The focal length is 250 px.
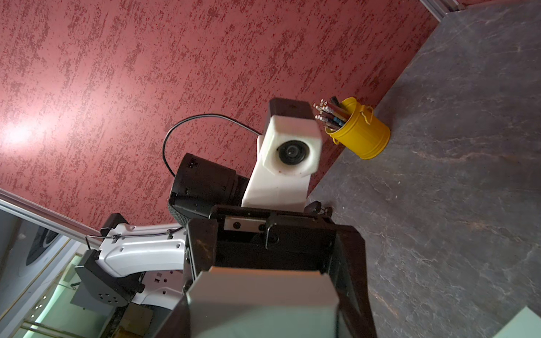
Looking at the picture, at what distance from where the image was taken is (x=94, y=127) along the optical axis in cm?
62.8

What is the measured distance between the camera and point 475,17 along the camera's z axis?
0.54 meters

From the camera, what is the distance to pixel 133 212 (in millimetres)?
736

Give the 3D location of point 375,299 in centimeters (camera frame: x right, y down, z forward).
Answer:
(17.7, 20.7, 43.4)

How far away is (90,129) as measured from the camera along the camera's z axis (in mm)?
627

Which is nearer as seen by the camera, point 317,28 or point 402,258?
point 402,258

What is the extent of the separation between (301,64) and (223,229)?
550mm

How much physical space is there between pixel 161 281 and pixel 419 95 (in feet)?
2.10

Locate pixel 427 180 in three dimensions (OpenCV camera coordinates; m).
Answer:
(0.277, 0.019, 0.457)

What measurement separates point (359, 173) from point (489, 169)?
262 millimetres

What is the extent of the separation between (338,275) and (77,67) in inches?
28.04

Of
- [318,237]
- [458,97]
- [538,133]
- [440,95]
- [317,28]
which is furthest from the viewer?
[317,28]

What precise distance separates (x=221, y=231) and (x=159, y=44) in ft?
1.81

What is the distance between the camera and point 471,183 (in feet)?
1.29

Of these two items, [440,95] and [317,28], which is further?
[317,28]

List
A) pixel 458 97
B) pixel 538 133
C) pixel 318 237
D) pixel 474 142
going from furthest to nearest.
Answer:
pixel 458 97 > pixel 474 142 > pixel 538 133 > pixel 318 237

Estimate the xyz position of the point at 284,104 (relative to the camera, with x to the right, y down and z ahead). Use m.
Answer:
(0.009, -0.041, 0.167)

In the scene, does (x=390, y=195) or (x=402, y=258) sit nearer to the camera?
(x=402, y=258)

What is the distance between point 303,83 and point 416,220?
0.40 metres

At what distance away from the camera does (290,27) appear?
605 millimetres

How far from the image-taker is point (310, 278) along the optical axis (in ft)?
0.31

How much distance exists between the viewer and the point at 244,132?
0.68 m

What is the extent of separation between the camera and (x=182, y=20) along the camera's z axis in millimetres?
567
